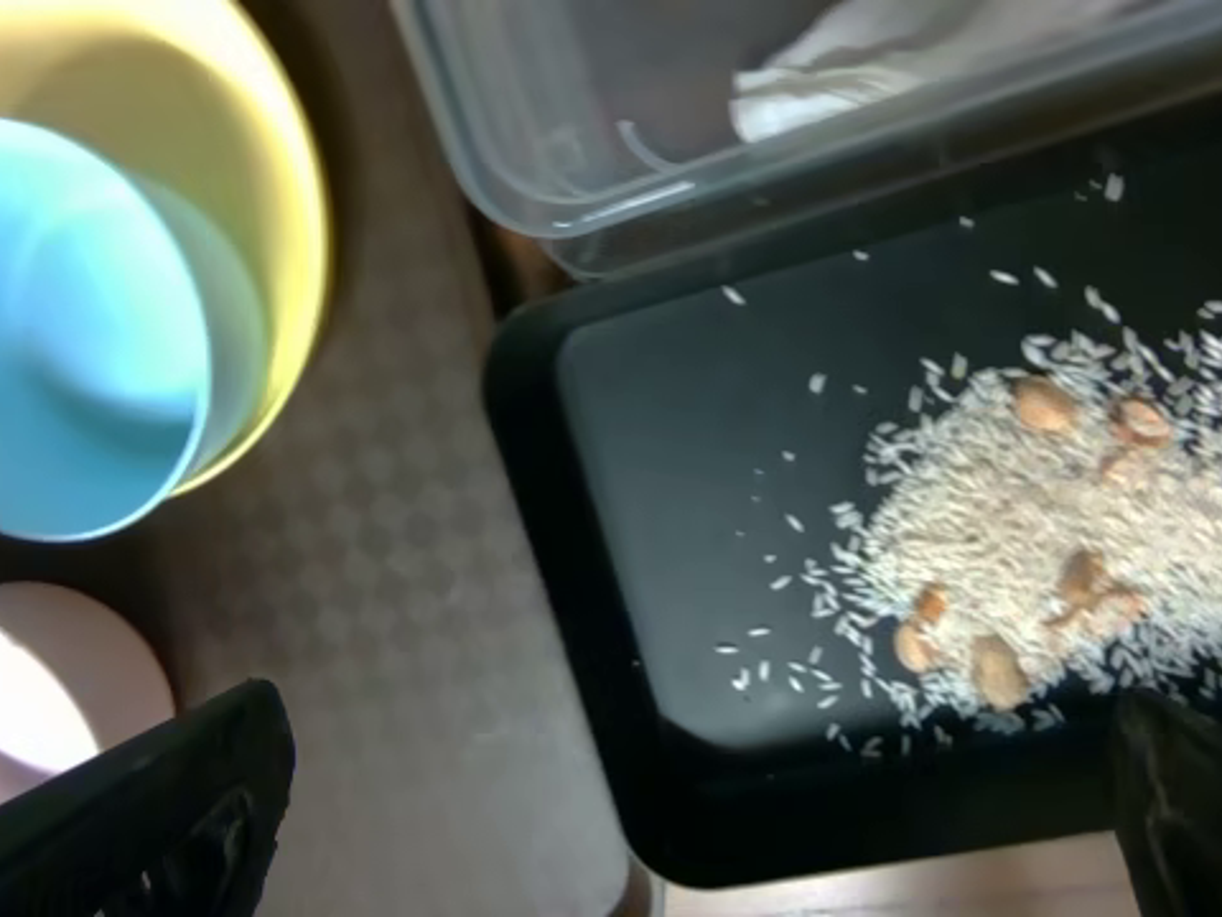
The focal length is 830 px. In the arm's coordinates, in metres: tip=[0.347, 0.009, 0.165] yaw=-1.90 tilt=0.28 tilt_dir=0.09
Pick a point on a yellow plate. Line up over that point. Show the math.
Yellow plate: pixel (143, 75)
Where the gripper would land: (754, 472)
Gap right in the image ≈ -0.196 m
Gap up in the image ≈ 0.125 m
Image right, in the arm's axes = (cos(yaw), sin(yaw)) = (cos(-1.90), sin(-1.90)) = (-0.323, -0.946)
Image up, in the arm's axes = (-sin(yaw), cos(yaw)) = (0.946, -0.323)
Move = gap right × image right + gap up × image up = -0.196 × (-0.323, -0.946) + 0.125 × (0.946, -0.323) = (0.182, 0.145) m
New position = tip + move = (0.347, 0.009) + (0.182, 0.145) = (0.529, 0.154) m
Distance to move = √(0.182² + 0.145²) = 0.233 m
Lined up before moving (within 0.02 m)? 0.233 ≥ 0.02, so no
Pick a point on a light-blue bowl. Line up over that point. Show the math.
Light-blue bowl: pixel (47, 355)
Where the gripper would land: (754, 472)
Gap right in the image ≈ -0.243 m
Gap up in the image ≈ 0.036 m
Image right, in the arm's axes = (cos(yaw), sin(yaw)) = (cos(-1.90), sin(-1.90)) = (-0.323, -0.946)
Image up, in the arm's axes = (-sin(yaw), cos(yaw)) = (0.946, -0.323)
Move = gap right × image right + gap up × image up = -0.243 × (-0.323, -0.946) + 0.036 × (0.946, -0.323) = (0.113, 0.218) m
New position = tip + move = (0.347, 0.009) + (0.113, 0.218) = (0.460, 0.227) m
Distance to move = √(0.113² + 0.218²) = 0.246 m
Lined up before moving (within 0.02 m)? 0.246 ≥ 0.02, so no
